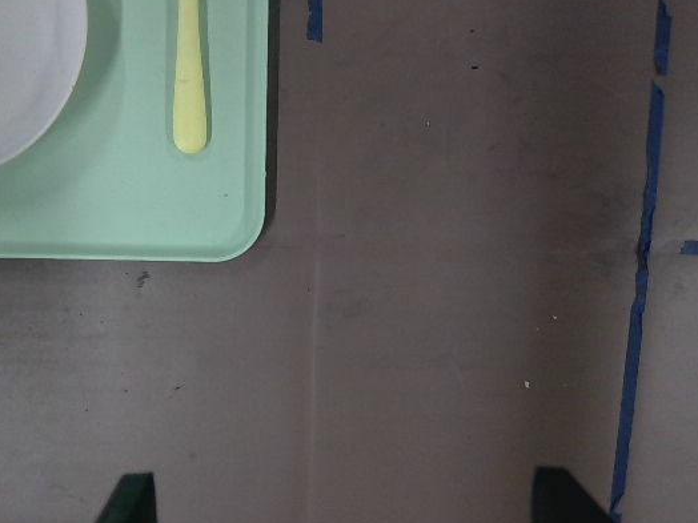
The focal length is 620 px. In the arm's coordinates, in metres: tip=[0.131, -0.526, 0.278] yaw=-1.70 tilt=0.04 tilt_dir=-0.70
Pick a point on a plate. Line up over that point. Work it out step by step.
Plate: pixel (12, 76)
Going straight down, the gripper lands at: (303, 314)
Offset right in the image ≈ -0.190 m
Offset up in the image ≈ 0.165 m
Image right, in the arm's axes = (cos(yaw), sin(yaw)) = (cos(-1.70), sin(-1.70)) = (-0.129, -0.992)
Image up, in the arm's axes = (-sin(yaw), cos(yaw)) = (0.992, -0.129)
Move = offset right × image right + offset up × image up = -0.190 × (-0.129, -0.992) + 0.165 × (0.992, -0.129) = (0.188, 0.167) m
Target = tip + move = (0.131, -0.526) + (0.188, 0.167) = (0.319, -0.359) m
Length of the move = √(0.188² + 0.167²) = 0.251 m
Lined up before moving (within 0.02 m)? 0.251 ≥ 0.02, so no
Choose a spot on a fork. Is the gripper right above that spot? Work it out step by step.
Fork: pixel (188, 57)
Going straight down, the gripper lands at: (303, 314)
Offset right in the image ≈ -0.073 m
Offset up in the image ≈ 0.175 m
Image right, in the arm's axes = (cos(yaw), sin(yaw)) = (cos(-1.70), sin(-1.70)) = (-0.129, -0.992)
Image up, in the arm's axes = (-sin(yaw), cos(yaw)) = (0.992, -0.129)
Move = offset right × image right + offset up × image up = -0.073 × (-0.129, -0.992) + 0.175 × (0.992, -0.129) = (0.183, 0.050) m
Target = tip + move = (0.131, -0.526) + (0.183, 0.050) = (0.314, -0.476) m
Length of the move = √(0.183² + 0.050²) = 0.190 m
Lined up (within 0.02 m)? 0.190 ≥ 0.02, so no
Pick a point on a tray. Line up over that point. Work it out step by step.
Tray: pixel (132, 217)
Going straight down, the gripper lands at: (303, 314)
Offset right in the image ≈ -0.116 m
Offset up in the image ≈ 0.071 m
Image right, in the arm's axes = (cos(yaw), sin(yaw)) = (cos(-1.70), sin(-1.70)) = (-0.129, -0.992)
Image up, in the arm's axes = (-sin(yaw), cos(yaw)) = (0.992, -0.129)
Move = offset right × image right + offset up × image up = -0.116 × (-0.129, -0.992) + 0.071 × (0.992, -0.129) = (0.085, 0.106) m
Target = tip + move = (0.131, -0.526) + (0.085, 0.106) = (0.216, -0.420) m
Length of the move = √(0.085² + 0.106²) = 0.136 m
Lined up before moving (within 0.02 m)? 0.136 ≥ 0.02, so no
